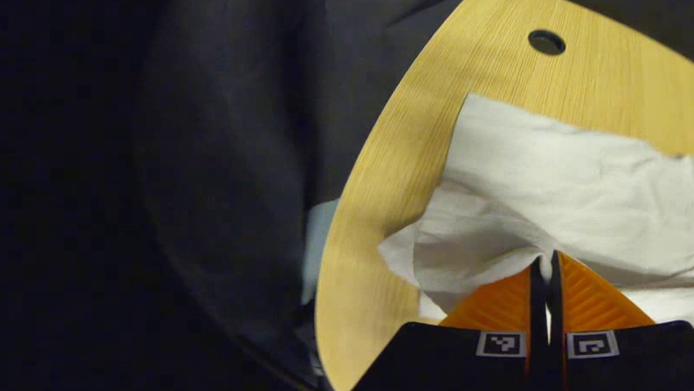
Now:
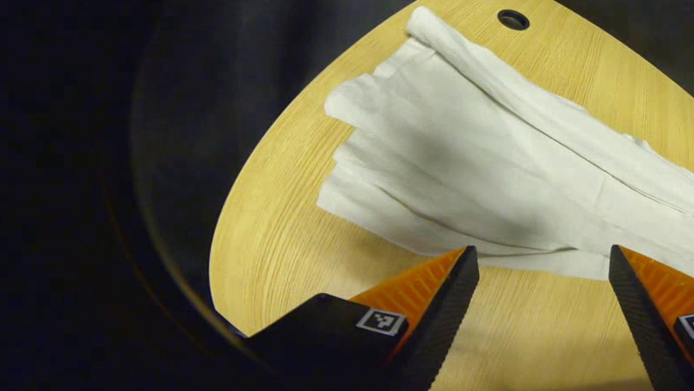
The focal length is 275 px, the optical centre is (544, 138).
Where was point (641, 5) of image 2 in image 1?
[679, 3]
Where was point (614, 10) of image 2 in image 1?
[648, 11]
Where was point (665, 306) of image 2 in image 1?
on the gripper
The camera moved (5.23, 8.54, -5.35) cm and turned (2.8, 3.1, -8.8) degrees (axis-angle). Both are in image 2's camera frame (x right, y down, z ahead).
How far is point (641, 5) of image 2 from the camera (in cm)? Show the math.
Same point in image 1: (679, 3)
Lens distortion: too large to triangulate
Depth by eye ≈ 43.4 cm
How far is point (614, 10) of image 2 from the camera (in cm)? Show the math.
Same point in image 1: (648, 11)
Lens distortion: too large to triangulate
Depth by eye ≈ 46.9 cm
